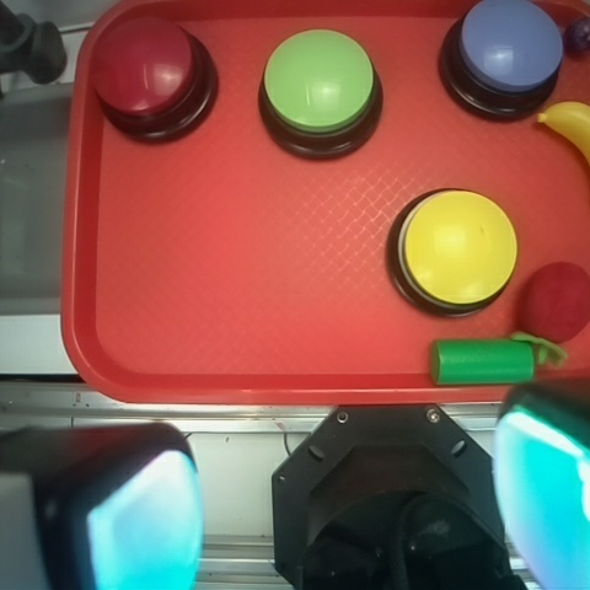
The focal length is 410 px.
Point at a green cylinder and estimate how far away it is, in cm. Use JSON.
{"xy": [483, 359], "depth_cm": 25.3}
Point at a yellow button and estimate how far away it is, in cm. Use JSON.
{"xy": [457, 242], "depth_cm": 24.4}
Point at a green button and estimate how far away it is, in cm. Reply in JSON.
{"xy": [320, 81], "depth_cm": 25.6}
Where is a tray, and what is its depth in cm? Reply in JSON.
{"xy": [224, 307], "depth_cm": 27.8}
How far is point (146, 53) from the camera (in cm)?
25.5
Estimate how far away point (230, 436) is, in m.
0.28
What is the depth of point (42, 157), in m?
0.28
